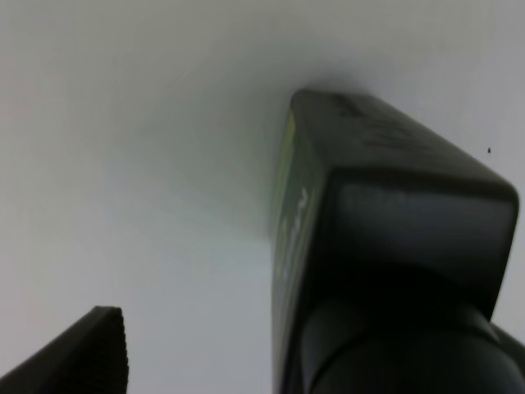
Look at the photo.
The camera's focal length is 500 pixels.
Tell me which way, left or right, the TCP should go for the bottle at (394, 230). -> right
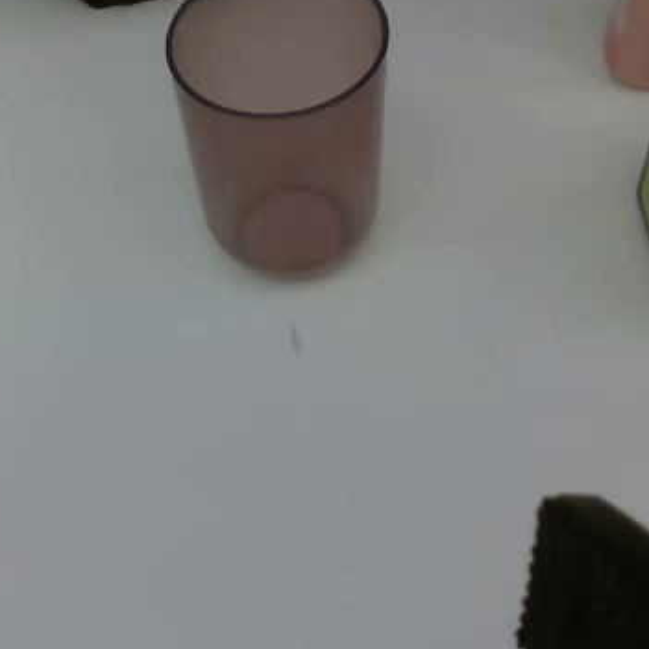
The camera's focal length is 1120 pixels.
Tell me which way, left or right, the TCP should go for the cup. -> right
